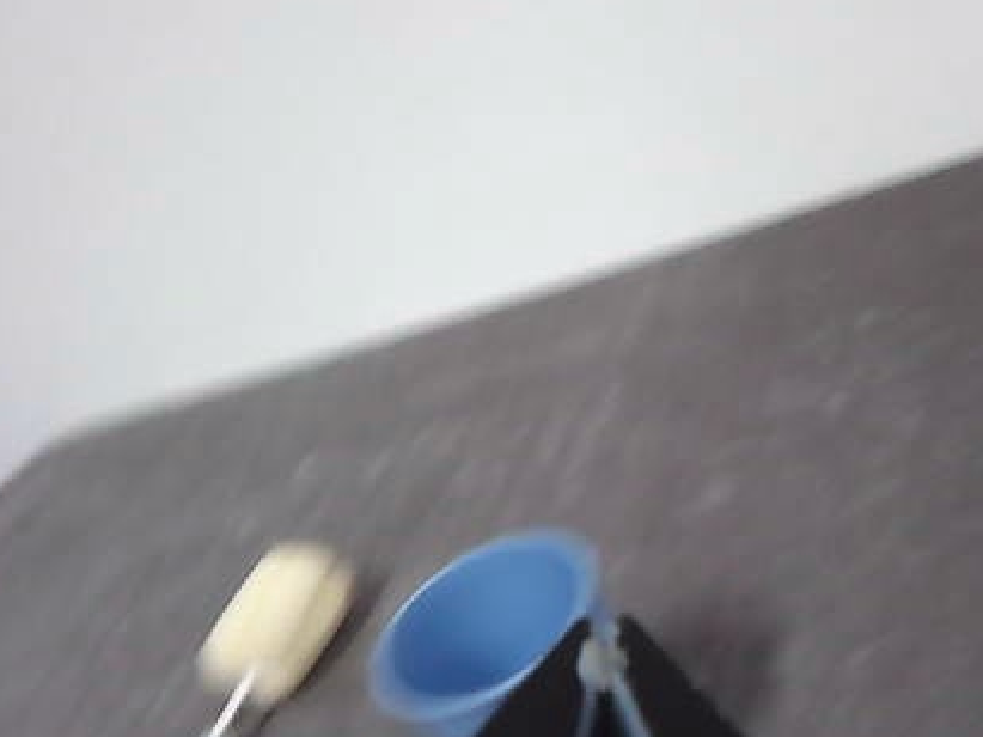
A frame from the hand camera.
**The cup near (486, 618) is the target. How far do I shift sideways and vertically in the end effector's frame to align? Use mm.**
Left 44mm, down 139mm

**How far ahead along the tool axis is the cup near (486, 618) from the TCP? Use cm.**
Approximately 23.9cm

